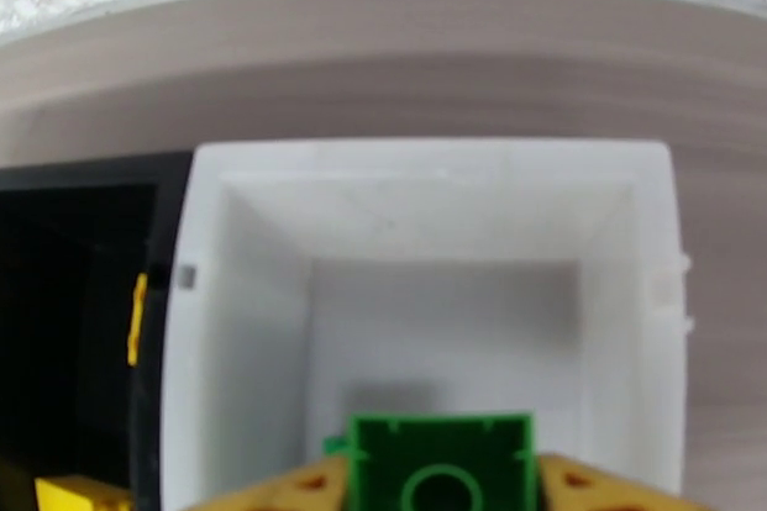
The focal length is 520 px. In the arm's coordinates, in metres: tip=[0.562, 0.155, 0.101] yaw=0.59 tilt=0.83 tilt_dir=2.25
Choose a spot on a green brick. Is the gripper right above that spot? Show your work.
Green brick: at (444, 510)
Going straight down, the gripper lands at: (461, 478)
Error right in the picture ≈ -0.003 m
Error up in the picture ≈ -0.006 m
Picture right, in the arm's axes = (cos(yaw), sin(yaw)) = (cos(0.59), sin(0.59)) = (0.831, 0.556)
Picture up, in the arm's axes = (-sin(yaw), cos(yaw)) = (-0.556, 0.831)
Move = error right * picture right + error up * picture up = -0.003 * (0.831, 0.556) + (-0.006) * (-0.556, 0.831) = (0.001, -0.007) m
Goal = tip + move = (0.562, 0.155) + (0.001, -0.007) = (0.563, 0.148) m
Distance to move = sqrt(0.001^2 + (-0.007)^2) = 0.007 m
Lined up (within 0.02 m)? 0.007 < 0.02, so yes
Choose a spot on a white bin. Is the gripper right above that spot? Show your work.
White bin: at (430, 158)
Going straight down, the gripper lands at: (461, 478)
Error right in the picture ≈ -0.007 m
Error up in the picture ≈ 0.070 m
Picture right, in the arm's axes = (cos(yaw), sin(yaw)) = (cos(0.59), sin(0.59)) = (0.831, 0.556)
Picture up, in the arm's axes = (-sin(yaw), cos(yaw)) = (-0.556, 0.831)
Move = error right * picture right + error up * picture up = -0.007 * (0.831, 0.556) + 0.070 * (-0.556, 0.831) = (-0.045, 0.054) m
Goal = tip + move = (0.562, 0.155) + (-0.045, 0.054) = (0.517, 0.209) m
Distance to move = sqrt((-0.045)^2 + 0.054^2) = 0.070 m
Lined up (within 0.02 m)? 0.070 >= 0.02, so no
